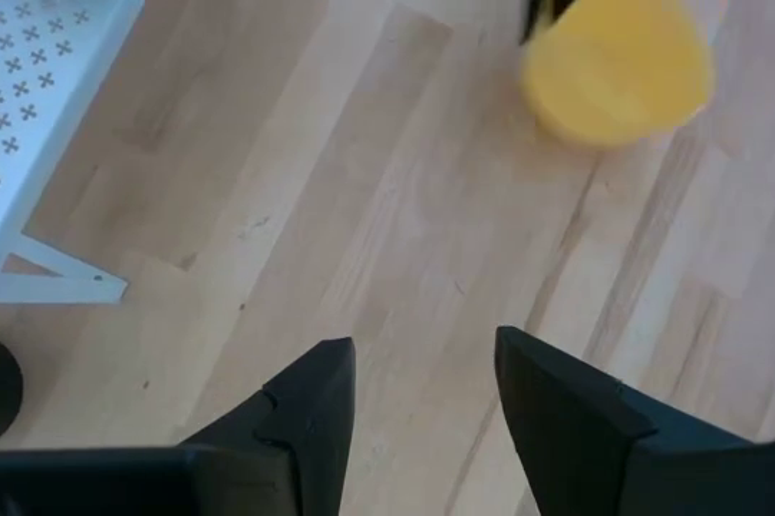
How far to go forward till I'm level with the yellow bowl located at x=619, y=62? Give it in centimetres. 23.2
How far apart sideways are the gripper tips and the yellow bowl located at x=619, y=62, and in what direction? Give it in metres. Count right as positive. 0.146
